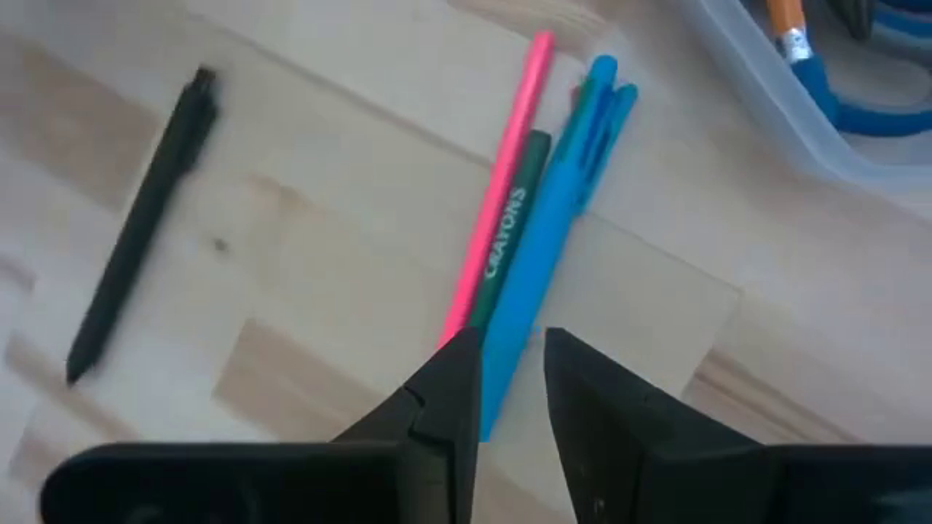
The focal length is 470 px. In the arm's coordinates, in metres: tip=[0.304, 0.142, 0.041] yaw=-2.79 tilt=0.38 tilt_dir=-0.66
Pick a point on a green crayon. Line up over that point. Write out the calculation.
Green crayon: at (513, 232)
Where the gripper would land: (530, 315)
Gap right in the image ~ -0.006 m
Gap up in the image ~ 0.027 m
Image right, in the arm's axes = (cos(yaw), sin(yaw)) = (cos(-2.79), sin(-2.79)) = (-0.939, -0.344)
Image up, in the arm's axes = (-sin(yaw), cos(yaw)) = (0.344, -0.939)
Move = gap right * image right + gap up * image up = -0.006 * (-0.939, -0.344) + 0.027 * (0.344, -0.939) = (0.015, -0.023) m
Target = tip + move = (0.304, 0.142) + (0.015, -0.023) = (0.319, 0.119) m
Distance to move = sqrt(0.015**2 + (-0.023)**2) = 0.027 m
Already lined up (within 0.02 m)? 0.027 >= 0.02, so no
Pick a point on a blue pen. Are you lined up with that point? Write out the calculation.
Blue pen: at (565, 204)
Where the gripper would land: (530, 315)
Gap right in the image ~ 0.011 m
Gap up in the image ~ 0.036 m
Image right, in the arm's axes = (cos(yaw), sin(yaw)) = (cos(-2.79), sin(-2.79)) = (-0.939, -0.344)
Image up, in the arm's axes = (-sin(yaw), cos(yaw)) = (0.344, -0.939)
Move = gap right * image right + gap up * image up = 0.011 * (-0.939, -0.344) + 0.036 * (0.344, -0.939) = (0.002, -0.038) m
Target = tip + move = (0.304, 0.142) + (0.002, -0.038) = (0.306, 0.104) m
Distance to move = sqrt(0.002**2 + (-0.038)**2) = 0.038 m
Lined up (within 0.02 m)? 0.038 >= 0.02, so no
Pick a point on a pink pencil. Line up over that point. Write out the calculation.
Pink pencil: at (520, 124)
Where the gripper would land: (530, 315)
Gap right in the image ~ -0.004 m
Gap up in the image ~ 0.063 m
Image right, in the arm's axes = (cos(yaw), sin(yaw)) = (cos(-2.79), sin(-2.79)) = (-0.939, -0.344)
Image up, in the arm's axes = (-sin(yaw), cos(yaw)) = (0.344, -0.939)
Move = gap right * image right + gap up * image up = -0.004 * (-0.939, -0.344) + 0.063 * (0.344, -0.939) = (0.025, -0.058) m
Target = tip + move = (0.304, 0.142) + (0.025, -0.058) = (0.329, 0.084) m
Distance to move = sqrt(0.025**2 + (-0.058)**2) = 0.063 m
Already lined up (within 0.02 m)? 0.063 >= 0.02, so no
